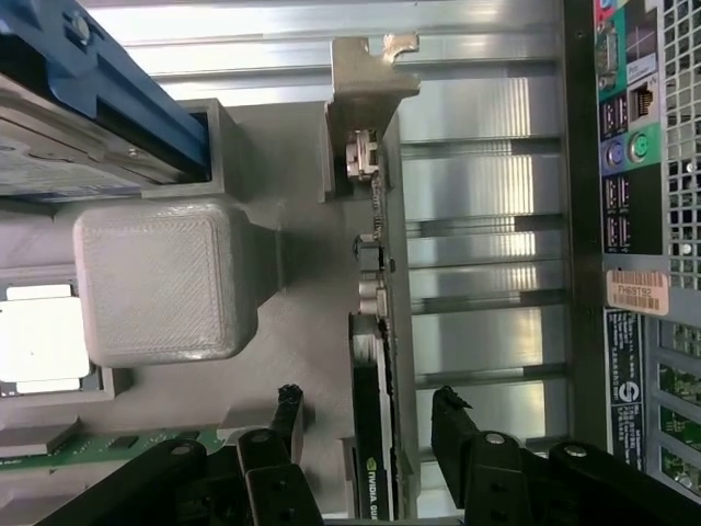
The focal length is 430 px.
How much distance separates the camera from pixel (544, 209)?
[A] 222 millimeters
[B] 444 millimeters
[A] 222 millimeters
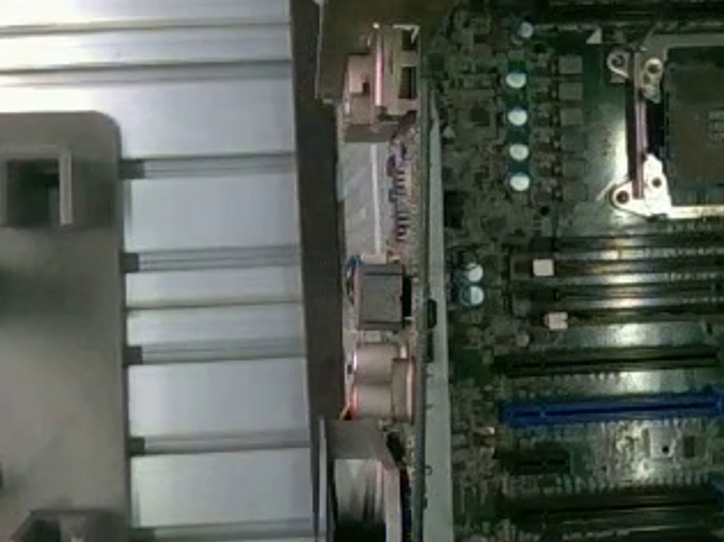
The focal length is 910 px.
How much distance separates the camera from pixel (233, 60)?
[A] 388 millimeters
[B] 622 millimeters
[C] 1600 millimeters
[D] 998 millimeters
[A] 388 millimeters
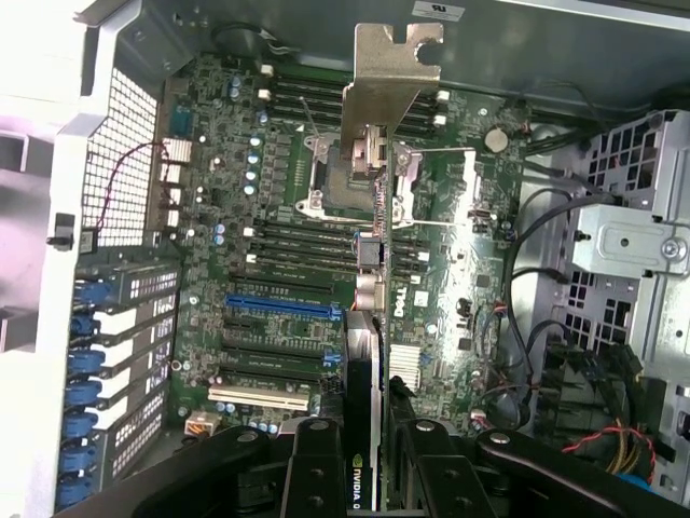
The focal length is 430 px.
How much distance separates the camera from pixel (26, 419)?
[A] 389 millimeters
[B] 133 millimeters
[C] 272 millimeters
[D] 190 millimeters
[A] 389 millimeters
